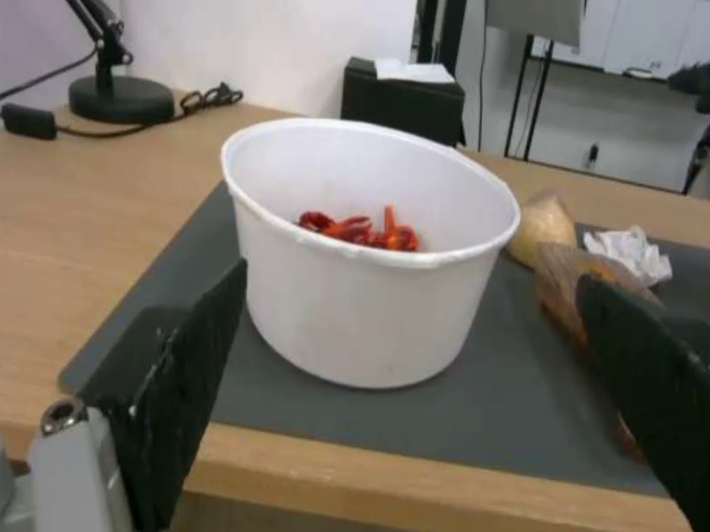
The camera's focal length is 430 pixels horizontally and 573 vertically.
[request] Is distance camera to the spot at (366,419) smaller than 22 centimetres? Write 1 for yes and 0 for no.
[reply] 0
[request] depth of the spot at (435,342)
[reply] The camera is 28.5 centimetres from the spot at (435,342).
[request] Estimate the camera's range to the spot at (628,5).
[reply] Looks like 258.9 centimetres.
[request] Compute the depth of the spot at (638,336) in camera coordinates.
[reply] Around 9.2 centimetres.
[request] More than 50 centimetres between the camera and the spot at (486,236)? Write 1 for yes and 0 for no.
[reply] 0
